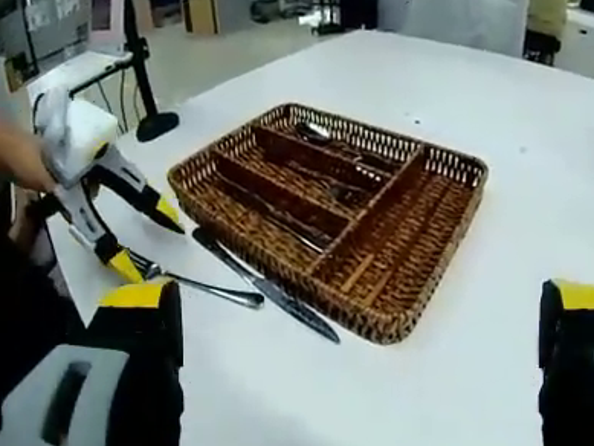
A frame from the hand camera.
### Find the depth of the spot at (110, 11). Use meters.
Estimated at 0.550 meters.

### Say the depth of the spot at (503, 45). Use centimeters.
Approximately 80.1 centimeters.

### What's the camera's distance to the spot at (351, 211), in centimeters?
The spot at (351, 211) sits about 39.1 centimeters away.

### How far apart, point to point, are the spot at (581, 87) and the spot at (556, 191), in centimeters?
Just about 55.9 centimeters.

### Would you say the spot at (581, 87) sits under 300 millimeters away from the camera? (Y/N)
N.

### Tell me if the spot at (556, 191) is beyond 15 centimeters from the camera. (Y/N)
Y.

